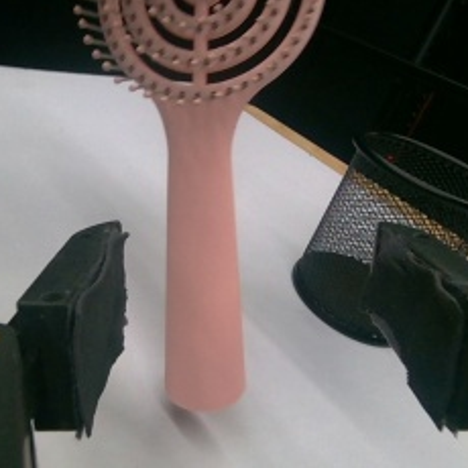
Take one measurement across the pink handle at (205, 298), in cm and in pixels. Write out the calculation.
Physical size ≈ 10.4 cm
Endpoints: (200, 107), (209, 410)
Size in pixels = √((209 - 200)² + (410 - 107)²) = 303 px
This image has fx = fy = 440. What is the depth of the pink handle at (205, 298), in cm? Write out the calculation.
Depth = focal length × physical size / size in pixels = 440 × 10.4 / 303 = 15.1 cm
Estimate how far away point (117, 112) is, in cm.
42.7
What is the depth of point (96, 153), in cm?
34.6
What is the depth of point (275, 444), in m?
0.182
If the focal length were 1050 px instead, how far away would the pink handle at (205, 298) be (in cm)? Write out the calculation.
Depth = focal length × physical size / size in pixels = 1050 × 10.4 / 303 = 36.0 cm
